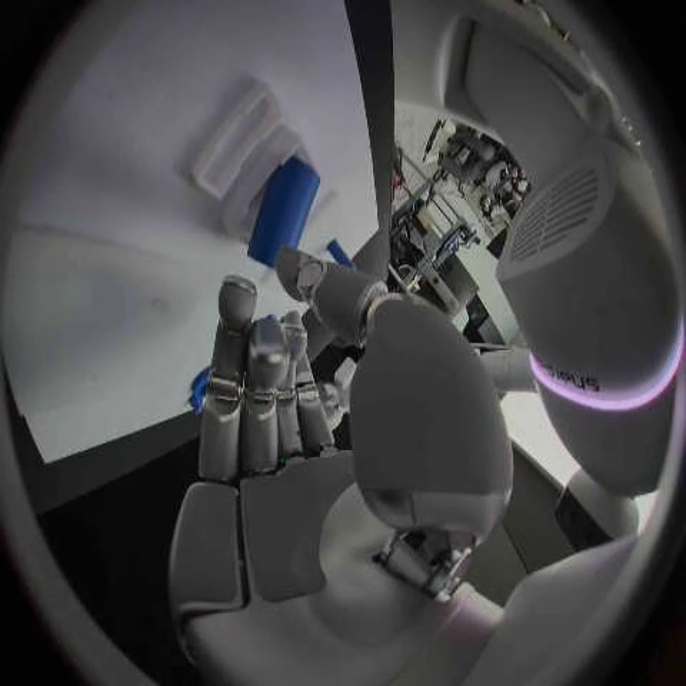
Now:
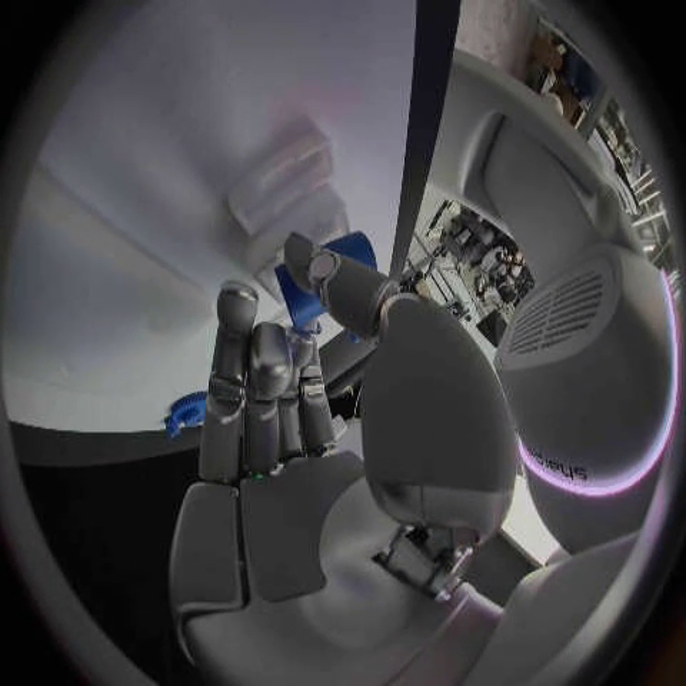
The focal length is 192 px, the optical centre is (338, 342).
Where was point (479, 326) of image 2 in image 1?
[489, 247]
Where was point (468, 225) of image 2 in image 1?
[465, 142]
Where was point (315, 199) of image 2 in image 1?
[275, 145]
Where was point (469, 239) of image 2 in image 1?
[469, 157]
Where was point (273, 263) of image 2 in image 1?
[248, 220]
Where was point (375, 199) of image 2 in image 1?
[340, 127]
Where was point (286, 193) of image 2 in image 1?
[244, 149]
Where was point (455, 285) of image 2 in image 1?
[459, 208]
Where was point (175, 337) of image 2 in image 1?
[177, 318]
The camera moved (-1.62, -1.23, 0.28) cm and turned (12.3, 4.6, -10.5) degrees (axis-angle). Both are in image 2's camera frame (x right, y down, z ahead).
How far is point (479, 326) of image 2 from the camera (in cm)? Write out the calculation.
In image 1: (489, 247)
Lens distortion: too large to triangulate
Depth ~ 266.6 cm
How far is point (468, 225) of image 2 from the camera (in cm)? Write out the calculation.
In image 1: (465, 142)
Lens distortion: too large to triangulate
Depth ~ 180.6 cm
